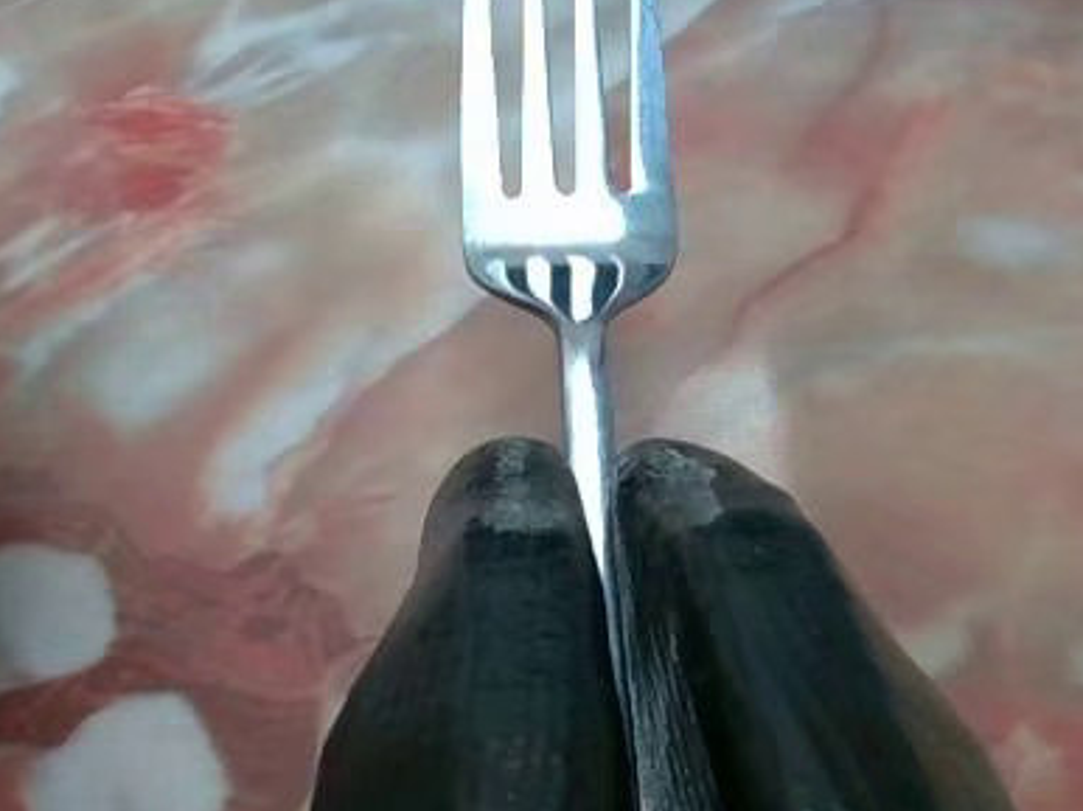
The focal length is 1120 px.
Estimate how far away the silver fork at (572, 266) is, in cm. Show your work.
Real size ≈ 2.6 cm
Opposite edges: (470, 271), (675, 263)
Apparent size = √((675 - 470)² + (271 - 263)²) = 205 px
Distance = focal length × real size / apparent size = 1120 × 2.6 / 205 = 14.2 cm
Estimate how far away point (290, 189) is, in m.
0.194
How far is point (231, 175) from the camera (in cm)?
20.1
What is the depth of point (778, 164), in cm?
17.2
